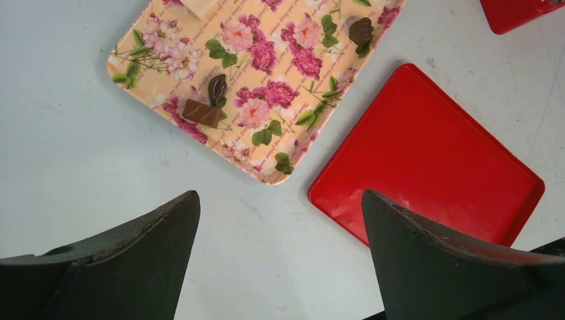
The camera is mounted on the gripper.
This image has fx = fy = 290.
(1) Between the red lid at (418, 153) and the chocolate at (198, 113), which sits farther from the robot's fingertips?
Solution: the red lid
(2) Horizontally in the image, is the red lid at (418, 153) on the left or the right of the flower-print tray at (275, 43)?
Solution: right
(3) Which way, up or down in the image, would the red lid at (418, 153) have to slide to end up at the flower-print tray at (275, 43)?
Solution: up
